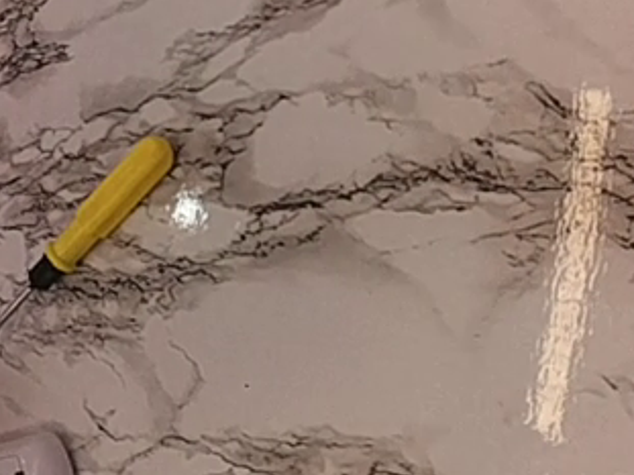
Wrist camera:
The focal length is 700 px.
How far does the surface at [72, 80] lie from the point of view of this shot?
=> about 369 mm
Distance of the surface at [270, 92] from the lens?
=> about 310 mm
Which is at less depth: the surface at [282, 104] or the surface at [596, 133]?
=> the surface at [596, 133]
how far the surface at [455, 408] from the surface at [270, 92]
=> about 158 mm
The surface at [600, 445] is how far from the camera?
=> about 224 mm
